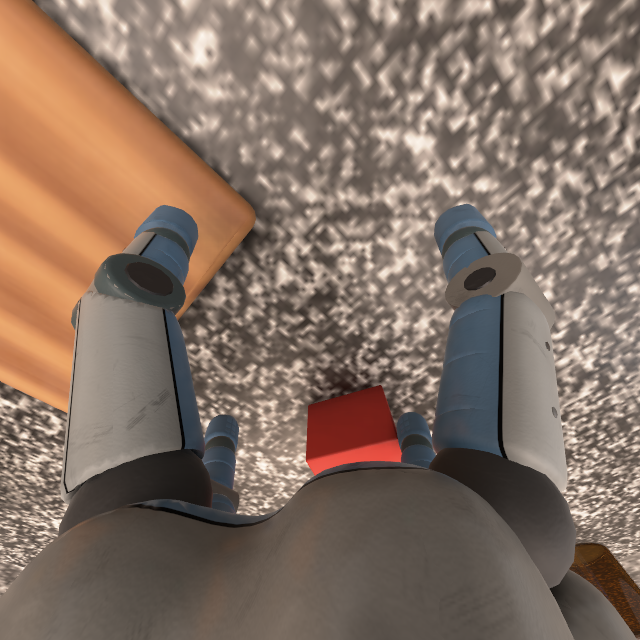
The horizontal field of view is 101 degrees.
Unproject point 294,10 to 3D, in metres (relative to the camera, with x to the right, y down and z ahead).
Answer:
(-0.012, -0.146, 0.122)

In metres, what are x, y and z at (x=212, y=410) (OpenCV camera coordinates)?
(-0.100, 0.085, 0.243)

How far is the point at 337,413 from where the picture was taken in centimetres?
21.8

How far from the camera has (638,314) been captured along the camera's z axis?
0.654 feet

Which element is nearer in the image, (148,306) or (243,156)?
(148,306)

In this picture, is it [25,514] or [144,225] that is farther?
[25,514]

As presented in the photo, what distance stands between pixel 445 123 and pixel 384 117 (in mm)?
34

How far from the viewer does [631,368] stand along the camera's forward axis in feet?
0.734

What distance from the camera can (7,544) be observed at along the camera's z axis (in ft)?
1.175

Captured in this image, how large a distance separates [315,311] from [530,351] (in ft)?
0.491

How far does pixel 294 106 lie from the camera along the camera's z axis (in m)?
0.139

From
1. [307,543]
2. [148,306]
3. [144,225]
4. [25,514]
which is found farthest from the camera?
[25,514]

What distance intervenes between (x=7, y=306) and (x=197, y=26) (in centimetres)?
20.4

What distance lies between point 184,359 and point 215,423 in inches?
5.06

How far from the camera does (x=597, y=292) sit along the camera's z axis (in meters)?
0.191

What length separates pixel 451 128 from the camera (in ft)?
0.473

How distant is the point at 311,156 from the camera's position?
0.491 feet

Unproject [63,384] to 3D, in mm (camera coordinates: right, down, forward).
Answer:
(-201, 51, 204)

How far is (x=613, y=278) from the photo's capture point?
7.31 inches

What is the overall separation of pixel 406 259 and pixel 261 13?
146 mm

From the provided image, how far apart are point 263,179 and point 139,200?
69 mm

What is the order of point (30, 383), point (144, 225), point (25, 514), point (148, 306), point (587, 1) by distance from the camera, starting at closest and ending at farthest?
point (148, 306) < point (144, 225) < point (587, 1) < point (30, 383) < point (25, 514)
